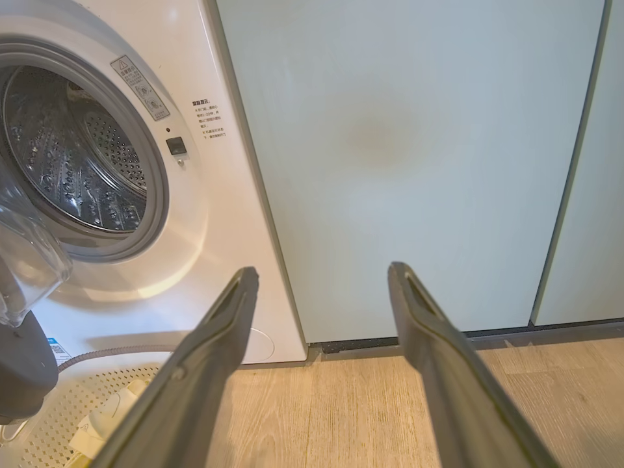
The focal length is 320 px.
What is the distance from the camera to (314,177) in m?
0.43

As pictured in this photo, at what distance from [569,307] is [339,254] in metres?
0.42

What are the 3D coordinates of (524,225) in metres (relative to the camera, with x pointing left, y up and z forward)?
(-0.312, 0.013, 0.452)

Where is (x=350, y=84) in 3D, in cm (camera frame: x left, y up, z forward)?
(-4.5, 17.4, 36.8)

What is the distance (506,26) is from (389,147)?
6.97 inches

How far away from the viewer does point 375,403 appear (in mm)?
578

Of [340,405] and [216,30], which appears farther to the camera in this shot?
[340,405]

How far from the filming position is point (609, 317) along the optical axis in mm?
535

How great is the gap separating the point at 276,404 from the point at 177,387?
0.62 m

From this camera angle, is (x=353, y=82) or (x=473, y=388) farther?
(x=353, y=82)

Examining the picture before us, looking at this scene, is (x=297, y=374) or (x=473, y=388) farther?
(x=297, y=374)

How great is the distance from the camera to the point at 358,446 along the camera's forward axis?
0.52 m

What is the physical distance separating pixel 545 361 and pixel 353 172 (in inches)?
21.00

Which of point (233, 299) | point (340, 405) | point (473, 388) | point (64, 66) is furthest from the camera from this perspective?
point (340, 405)

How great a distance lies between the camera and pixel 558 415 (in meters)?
0.50

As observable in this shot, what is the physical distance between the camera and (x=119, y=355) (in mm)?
603

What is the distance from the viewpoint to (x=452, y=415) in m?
0.06

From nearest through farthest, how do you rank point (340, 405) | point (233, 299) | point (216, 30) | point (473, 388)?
point (473, 388), point (233, 299), point (216, 30), point (340, 405)

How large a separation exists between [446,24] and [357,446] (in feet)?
2.01

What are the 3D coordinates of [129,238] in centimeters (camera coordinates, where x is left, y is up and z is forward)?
(30.2, -0.8, 53.4)

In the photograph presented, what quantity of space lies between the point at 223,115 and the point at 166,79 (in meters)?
0.07

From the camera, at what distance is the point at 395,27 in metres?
0.34

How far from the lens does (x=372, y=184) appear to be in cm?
43.2
